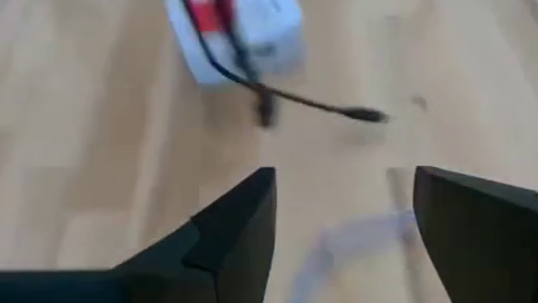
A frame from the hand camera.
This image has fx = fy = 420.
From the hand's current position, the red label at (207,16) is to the left.
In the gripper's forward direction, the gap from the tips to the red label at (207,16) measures 0.215m.
